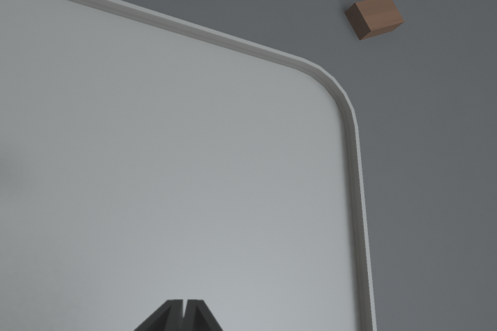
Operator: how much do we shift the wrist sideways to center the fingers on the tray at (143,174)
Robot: Just about 2.6 cm to the left.
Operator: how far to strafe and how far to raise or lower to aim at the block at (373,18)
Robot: 10.7 cm to the right and 10.2 cm up, then it's aligned.
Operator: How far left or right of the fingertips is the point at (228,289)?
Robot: It comes to 1.0 cm to the right.
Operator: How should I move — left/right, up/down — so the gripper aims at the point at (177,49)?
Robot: The offset is 1.4 cm to the left and 7.5 cm up.
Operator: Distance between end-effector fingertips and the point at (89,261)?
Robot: I'd put it at 7.5 cm.
